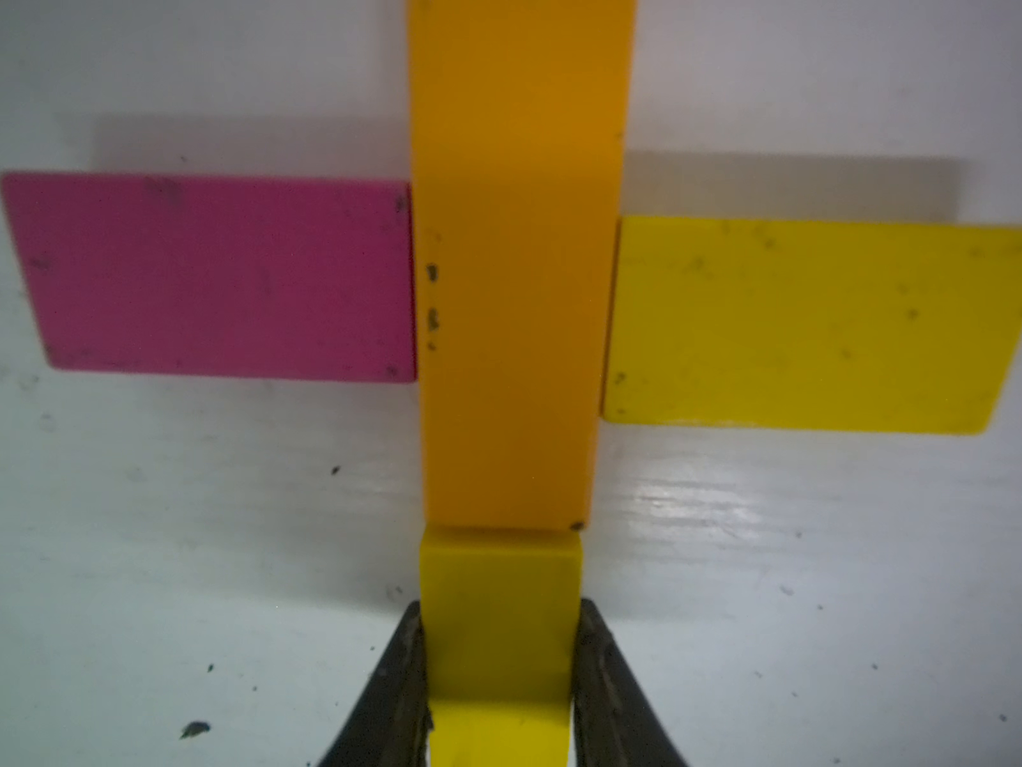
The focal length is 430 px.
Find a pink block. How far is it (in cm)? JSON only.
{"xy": [216, 278], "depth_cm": 6.5}
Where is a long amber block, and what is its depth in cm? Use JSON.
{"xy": [515, 266], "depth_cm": 6.3}
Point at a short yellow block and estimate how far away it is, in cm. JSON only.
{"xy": [497, 584], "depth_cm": 7.7}
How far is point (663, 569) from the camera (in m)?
0.094
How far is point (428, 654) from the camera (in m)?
0.082
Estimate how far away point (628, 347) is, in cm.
6.6
